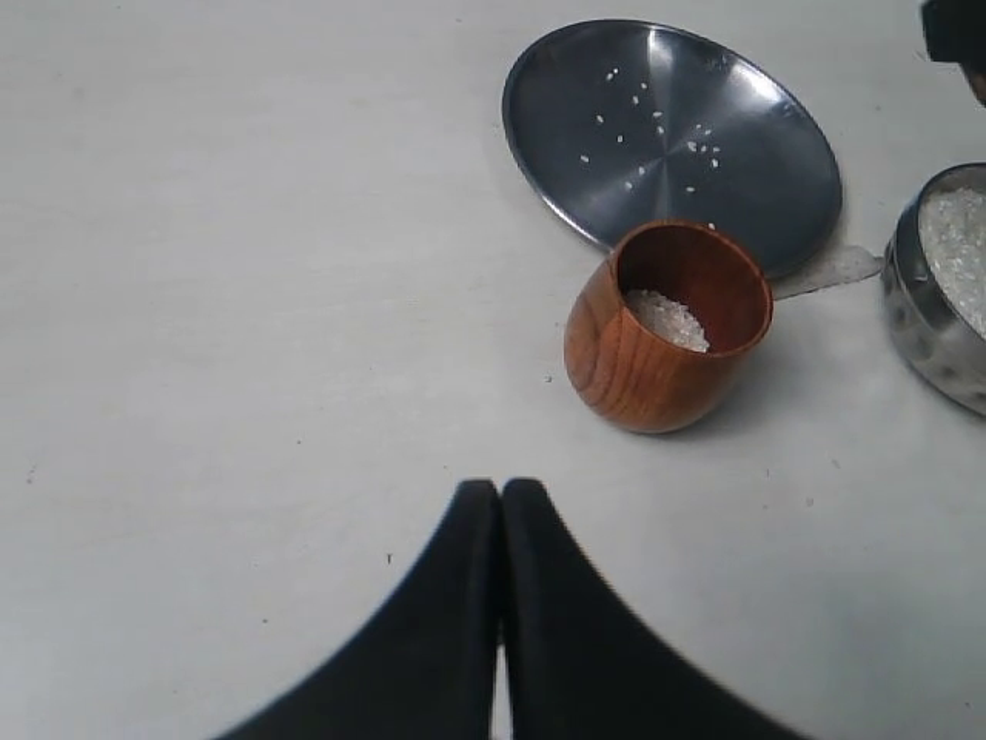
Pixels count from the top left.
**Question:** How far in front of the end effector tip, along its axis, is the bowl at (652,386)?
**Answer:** 171mm ahead.

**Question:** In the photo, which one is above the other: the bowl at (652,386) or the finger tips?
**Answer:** The bowl at (652,386) appears above the finger tips in the photo.

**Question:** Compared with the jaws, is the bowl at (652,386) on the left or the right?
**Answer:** Pretty sure it's right.

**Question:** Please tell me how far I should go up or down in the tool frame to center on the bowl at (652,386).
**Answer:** Move the gripper 51mm down.

